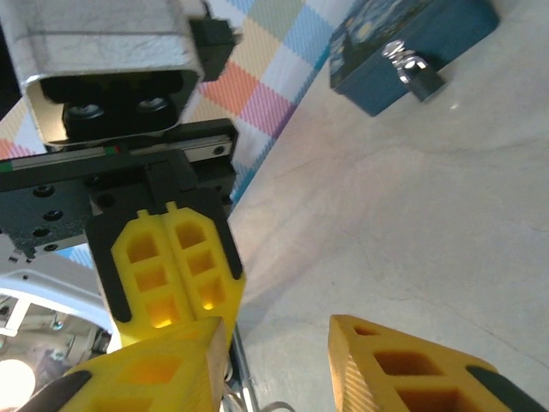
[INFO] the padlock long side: 74 millimeters
